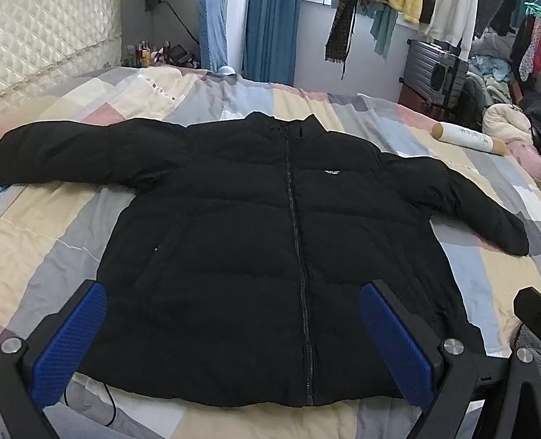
The spot at pixel (222,78) lies at roughly 1063 millimeters from the camera.
The 3D distance between the spot at pixel (138,437) and the spot at pixel (205,58) comes to 1336 millimeters.
The estimated depth of the spot at pixel (210,51) from the camera is 1145 millimeters.
The picture puts the spot at pixel (205,58) at a depth of 1165 millimeters.
The spot at pixel (98,202) lies at a distance from the spot at pixel (222,78) of about 787 millimeters.
How much farther the spot at pixel (218,208) is than the spot at pixel (138,437) from the camera: 243 millimeters.
The spot at pixel (117,155) is at a depth of 514 millimeters.
The spot at pixel (98,202) lies at roughly 487 millimeters from the camera.
